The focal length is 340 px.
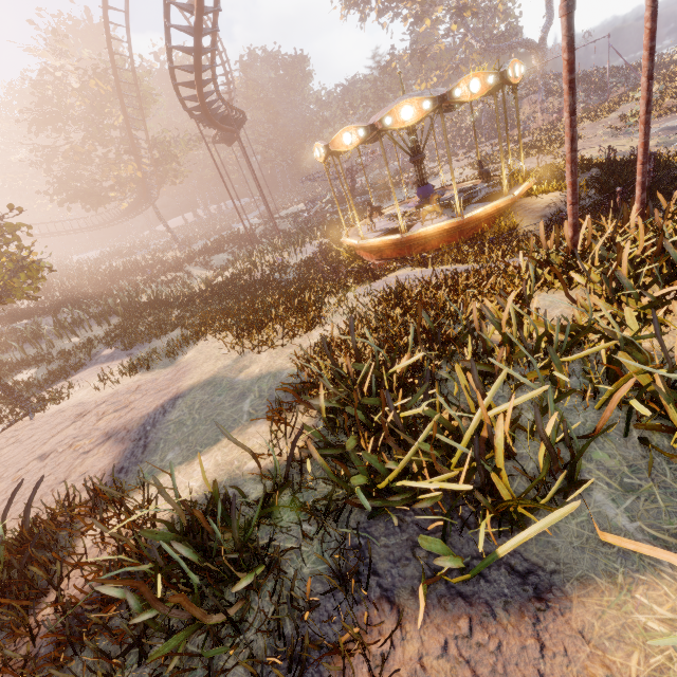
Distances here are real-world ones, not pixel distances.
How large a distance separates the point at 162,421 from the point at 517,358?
20.3ft

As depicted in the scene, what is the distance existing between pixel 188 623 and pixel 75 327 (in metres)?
18.5

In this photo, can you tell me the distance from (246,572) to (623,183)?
48.7ft

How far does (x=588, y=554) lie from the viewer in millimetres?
2514

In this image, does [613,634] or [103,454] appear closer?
[613,634]

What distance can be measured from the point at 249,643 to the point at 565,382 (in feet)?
13.5

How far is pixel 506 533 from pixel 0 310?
3625cm

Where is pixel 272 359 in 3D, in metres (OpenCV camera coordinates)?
(-1.40, 0.44, 7.19)

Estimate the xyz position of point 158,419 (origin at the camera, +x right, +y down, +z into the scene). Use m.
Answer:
(-3.52, 1.58, 6.61)

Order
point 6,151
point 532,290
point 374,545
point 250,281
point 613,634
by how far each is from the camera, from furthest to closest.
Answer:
point 6,151
point 250,281
point 532,290
point 374,545
point 613,634

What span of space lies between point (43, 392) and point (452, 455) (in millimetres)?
12295

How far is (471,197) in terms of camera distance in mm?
13977

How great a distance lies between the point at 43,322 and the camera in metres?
19.9

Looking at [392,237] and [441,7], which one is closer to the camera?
[392,237]

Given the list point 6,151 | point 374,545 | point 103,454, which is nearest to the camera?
point 374,545

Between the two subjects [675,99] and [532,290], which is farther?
[675,99]

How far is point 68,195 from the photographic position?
3381cm

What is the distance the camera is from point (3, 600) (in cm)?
347

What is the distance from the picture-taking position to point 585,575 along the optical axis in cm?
242

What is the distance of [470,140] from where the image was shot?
47.5m

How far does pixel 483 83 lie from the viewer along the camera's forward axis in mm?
9906

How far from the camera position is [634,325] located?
3.59 meters

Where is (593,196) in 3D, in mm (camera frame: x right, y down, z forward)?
(8225, -4581, 10898)
